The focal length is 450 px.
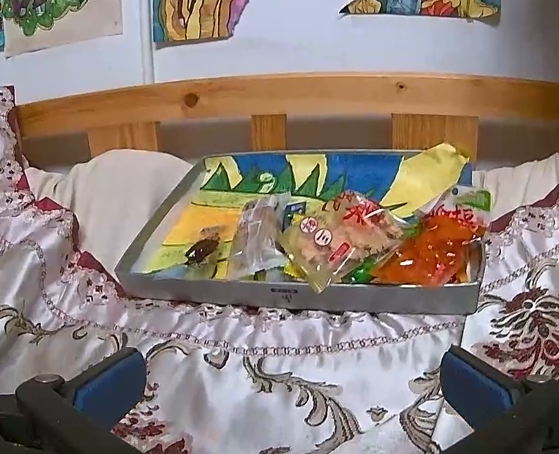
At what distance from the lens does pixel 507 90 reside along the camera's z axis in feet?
1.756

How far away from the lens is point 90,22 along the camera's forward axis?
0.657 meters

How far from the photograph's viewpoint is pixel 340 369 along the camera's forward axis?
31.9 centimetres

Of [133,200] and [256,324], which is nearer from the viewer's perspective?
[256,324]

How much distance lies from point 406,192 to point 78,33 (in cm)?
58.2

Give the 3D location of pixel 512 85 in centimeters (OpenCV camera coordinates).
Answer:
(30.9, -19.2, 53.2)

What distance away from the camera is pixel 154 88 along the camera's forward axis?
61.6 cm

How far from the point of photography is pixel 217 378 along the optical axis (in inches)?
12.67

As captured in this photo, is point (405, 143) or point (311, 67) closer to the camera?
point (405, 143)

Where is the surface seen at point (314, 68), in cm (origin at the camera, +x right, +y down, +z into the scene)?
(5.0, -23.1, 63.7)

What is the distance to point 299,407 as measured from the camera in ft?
0.930

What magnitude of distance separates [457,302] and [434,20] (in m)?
0.437

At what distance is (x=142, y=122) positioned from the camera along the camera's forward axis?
2.085ft

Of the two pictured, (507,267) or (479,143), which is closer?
(507,267)

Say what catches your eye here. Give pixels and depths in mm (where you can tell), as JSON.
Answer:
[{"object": "small dark brown snack", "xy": [203, 252], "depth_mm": 457}, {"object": "clear packet", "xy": [257, 235]}, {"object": "wooden rail", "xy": [317, 93], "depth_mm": 583}, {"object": "shallow grey tray", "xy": [227, 292], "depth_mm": 417}, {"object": "orange-red packet", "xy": [435, 257], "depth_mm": 375}]

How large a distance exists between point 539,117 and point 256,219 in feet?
1.351

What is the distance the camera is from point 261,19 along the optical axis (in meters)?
0.625

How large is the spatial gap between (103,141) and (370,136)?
15.53 inches
